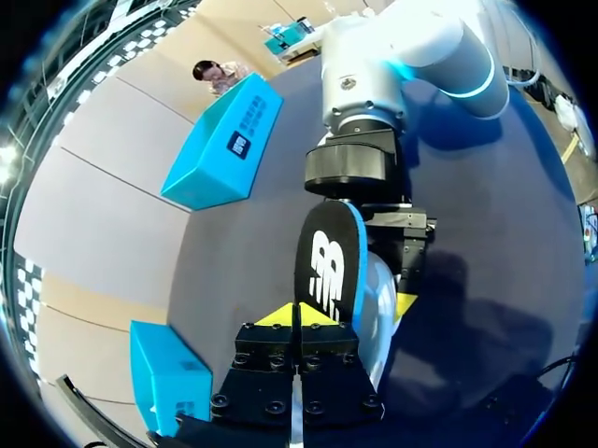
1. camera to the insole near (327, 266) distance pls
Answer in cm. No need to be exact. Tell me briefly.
In camera coordinates, the insole near (327, 266) has a depth of 12 cm.
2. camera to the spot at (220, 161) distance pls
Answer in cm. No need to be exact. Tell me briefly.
In camera coordinates, the spot at (220, 161) has a depth of 37 cm.
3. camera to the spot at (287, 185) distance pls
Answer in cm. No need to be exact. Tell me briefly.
In camera coordinates, the spot at (287, 185) has a depth of 37 cm.
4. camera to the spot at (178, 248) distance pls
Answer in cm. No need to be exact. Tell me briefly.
In camera coordinates, the spot at (178, 248) has a depth of 137 cm.
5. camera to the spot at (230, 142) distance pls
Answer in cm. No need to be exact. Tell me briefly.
In camera coordinates, the spot at (230, 142) has a depth of 39 cm.
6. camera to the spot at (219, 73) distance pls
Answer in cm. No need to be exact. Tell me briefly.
In camera coordinates, the spot at (219, 73) has a depth of 119 cm.
